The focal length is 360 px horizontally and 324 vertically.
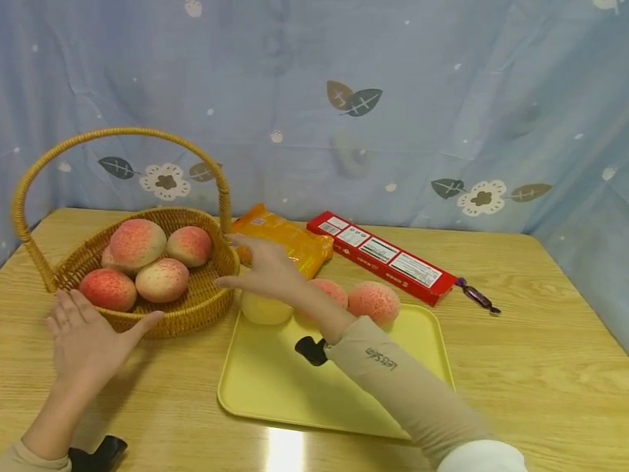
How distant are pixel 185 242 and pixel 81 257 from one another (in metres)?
0.153

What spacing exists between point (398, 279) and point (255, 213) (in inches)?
11.95

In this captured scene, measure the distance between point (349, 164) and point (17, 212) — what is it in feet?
1.670

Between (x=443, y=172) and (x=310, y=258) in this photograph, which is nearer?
(x=310, y=258)

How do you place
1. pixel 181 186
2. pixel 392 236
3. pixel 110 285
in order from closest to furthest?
pixel 110 285
pixel 181 186
pixel 392 236

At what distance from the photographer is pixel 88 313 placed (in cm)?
40.2

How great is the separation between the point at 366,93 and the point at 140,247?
430mm

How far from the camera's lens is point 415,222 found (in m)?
0.777

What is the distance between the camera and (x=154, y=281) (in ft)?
1.588

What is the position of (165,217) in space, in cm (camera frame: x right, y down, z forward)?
(-25.7, -3.5, 60.3)

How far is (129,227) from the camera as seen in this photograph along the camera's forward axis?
46.3cm

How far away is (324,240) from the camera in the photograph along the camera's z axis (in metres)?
0.637

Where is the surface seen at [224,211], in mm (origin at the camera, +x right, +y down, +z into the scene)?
(-129, -39, 509)

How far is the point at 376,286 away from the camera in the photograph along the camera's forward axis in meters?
0.527

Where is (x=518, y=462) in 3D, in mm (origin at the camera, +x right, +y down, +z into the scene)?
(159, 197, 289)

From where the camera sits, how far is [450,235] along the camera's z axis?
79.7 cm

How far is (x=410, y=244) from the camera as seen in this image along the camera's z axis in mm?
757

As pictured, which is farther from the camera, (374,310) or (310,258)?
(310,258)

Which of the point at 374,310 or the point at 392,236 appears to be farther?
the point at 392,236

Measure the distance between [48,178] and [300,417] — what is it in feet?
2.046

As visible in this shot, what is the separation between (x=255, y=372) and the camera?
1.511ft

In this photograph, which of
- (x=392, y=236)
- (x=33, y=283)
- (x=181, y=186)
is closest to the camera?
(x=33, y=283)

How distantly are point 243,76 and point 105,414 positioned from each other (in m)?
0.552
